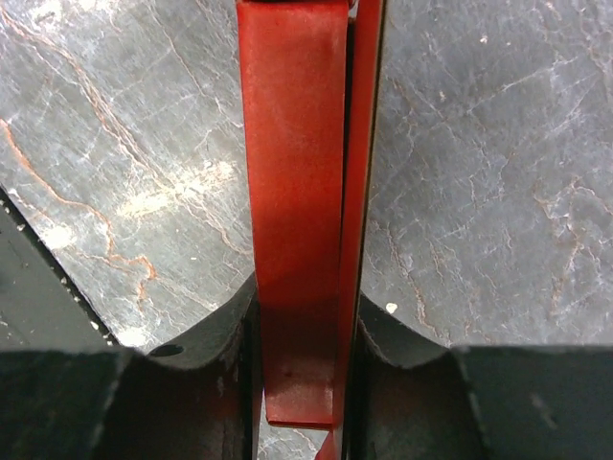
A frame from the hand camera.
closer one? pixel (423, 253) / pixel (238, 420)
Pixel (238, 420)

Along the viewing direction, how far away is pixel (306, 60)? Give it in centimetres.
7.7 centimeters

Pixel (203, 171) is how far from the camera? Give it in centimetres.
16.9 centimeters

